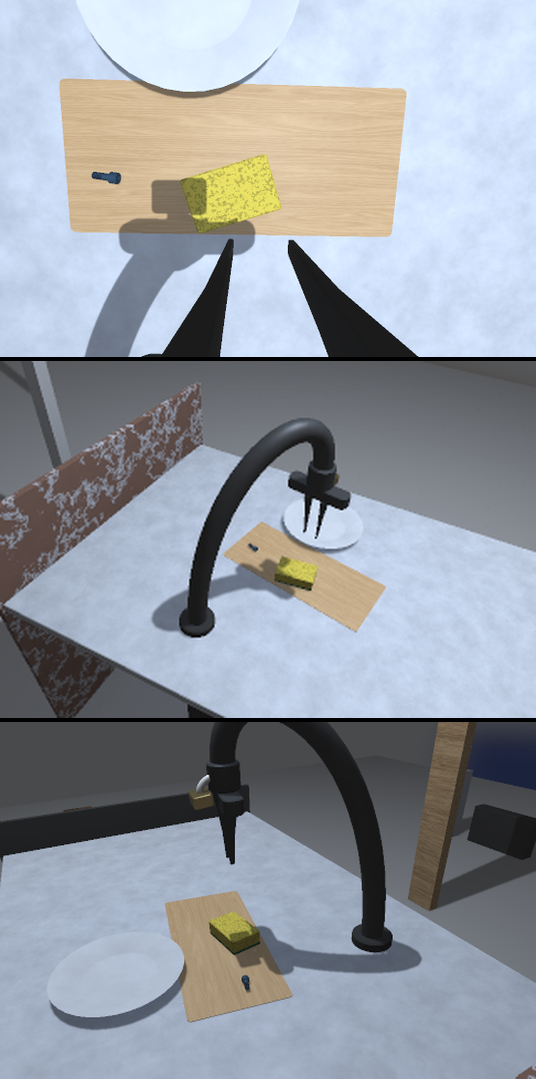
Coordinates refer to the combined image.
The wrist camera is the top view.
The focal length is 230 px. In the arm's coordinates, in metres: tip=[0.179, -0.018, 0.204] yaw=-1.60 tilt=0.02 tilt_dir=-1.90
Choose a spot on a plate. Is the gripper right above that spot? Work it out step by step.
Plate: at (187, 16)
Where the gripper would land: (250, 202)
Offset right in the image: about -0.080 m
Offset up in the image: about 0.227 m
Image right, in the arm's axes = (cos(yaw), sin(yaw)) = (cos(-1.60), sin(-1.60)) = (-0.029, -1.000)
Image up, in the arm's axes = (-sin(yaw), cos(yaw)) = (1.000, -0.029)
Move = offset right * image right + offset up * image up = -0.080 * (-0.029, -1.000) + 0.227 * (1.000, -0.029) = (0.229, 0.073) m
Target = tip + move = (0.179, -0.018) + (0.229, 0.073) = (0.408, 0.055) m
Length of the move = sqrt(0.229^2 + 0.073^2) = 0.240 m
Lined up (within 0.02 m)? 0.240 >= 0.02, so no
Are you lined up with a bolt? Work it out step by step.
Bolt: at (104, 177)
Where the gripper would land: (250, 202)
Offset right in the image: about -0.189 m
Offset up in the image: about 0.028 m
Image right, in the arm's axes = (cos(yaw), sin(yaw)) = (cos(-1.60), sin(-1.60)) = (-0.029, -1.000)
Image up, in the arm's axes = (-sin(yaw), cos(yaw)) = (1.000, -0.029)
Move = offset right * image right + offset up * image up = -0.189 * (-0.029, -1.000) + 0.028 * (1.000, -0.029) = (0.033, 0.188) m
Target = tip + move = (0.179, -0.018) + (0.033, 0.188) = (0.212, 0.170) m
Length of the move = sqrt(0.033^2 + 0.188^2) = 0.191 m
Lined up (within 0.02 m)? 0.191 >= 0.02, so no
